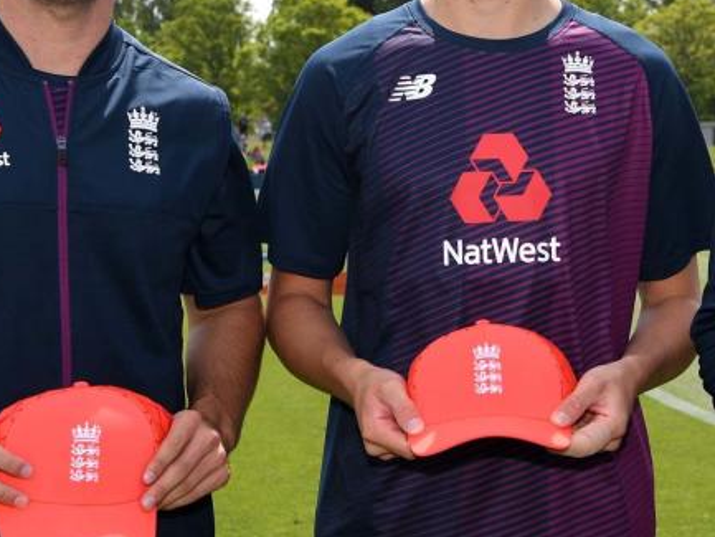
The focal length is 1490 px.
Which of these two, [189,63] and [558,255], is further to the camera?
[189,63]

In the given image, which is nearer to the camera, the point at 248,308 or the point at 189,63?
the point at 248,308

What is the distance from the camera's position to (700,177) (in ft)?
10.8

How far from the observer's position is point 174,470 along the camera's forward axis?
2.80 m

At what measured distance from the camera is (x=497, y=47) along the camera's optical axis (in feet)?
10.5

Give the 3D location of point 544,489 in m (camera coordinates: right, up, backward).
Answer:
(0.39, -0.47, -3.13)

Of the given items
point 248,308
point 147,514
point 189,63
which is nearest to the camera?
point 147,514

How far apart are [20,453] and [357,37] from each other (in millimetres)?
1164

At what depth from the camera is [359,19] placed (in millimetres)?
65051

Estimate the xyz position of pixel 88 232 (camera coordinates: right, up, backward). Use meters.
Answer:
(-0.52, 0.07, -2.97)

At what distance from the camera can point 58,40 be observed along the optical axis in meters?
3.13

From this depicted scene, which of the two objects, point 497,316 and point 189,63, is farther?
point 189,63

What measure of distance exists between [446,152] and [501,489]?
0.72 metres

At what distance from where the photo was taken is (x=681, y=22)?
2345 inches

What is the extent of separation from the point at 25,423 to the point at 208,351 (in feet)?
1.93

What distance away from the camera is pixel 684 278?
3346mm

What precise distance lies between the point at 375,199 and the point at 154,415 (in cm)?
71

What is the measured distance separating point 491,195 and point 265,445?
6013 millimetres

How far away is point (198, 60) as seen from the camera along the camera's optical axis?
6375 cm

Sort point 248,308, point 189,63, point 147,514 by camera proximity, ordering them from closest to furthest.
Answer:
point 147,514 → point 248,308 → point 189,63

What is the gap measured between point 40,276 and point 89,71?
45 centimetres

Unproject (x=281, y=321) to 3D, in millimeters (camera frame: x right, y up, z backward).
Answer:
(-168, -118, -3366)

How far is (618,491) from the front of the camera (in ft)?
10.4
